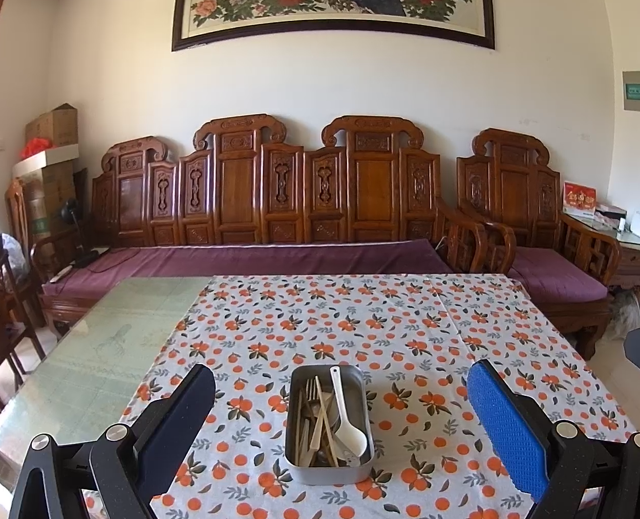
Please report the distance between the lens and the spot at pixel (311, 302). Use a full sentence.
By my estimate, the spot at pixel (311, 302) is 0.83 m from the camera.
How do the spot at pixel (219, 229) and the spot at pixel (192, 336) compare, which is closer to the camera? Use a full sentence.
Between the spot at pixel (192, 336) and the spot at pixel (219, 229), the nearer to the camera turns out to be the spot at pixel (192, 336).
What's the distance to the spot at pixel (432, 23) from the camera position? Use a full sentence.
The camera's distance to the spot at pixel (432, 23) comes out to 1.26 m.
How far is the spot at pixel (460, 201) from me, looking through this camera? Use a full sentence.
By my estimate, the spot at pixel (460, 201) is 1.53 m from the camera.
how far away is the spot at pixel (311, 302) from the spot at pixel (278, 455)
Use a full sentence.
Measured in 3D, the distance from the spot at pixel (278, 455) to the spot at pixel (311, 302) is 0.46 m.
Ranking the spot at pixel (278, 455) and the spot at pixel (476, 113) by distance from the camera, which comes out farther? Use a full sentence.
When the spot at pixel (278, 455) and the spot at pixel (476, 113) are compared by camera distance, the farther is the spot at pixel (476, 113).
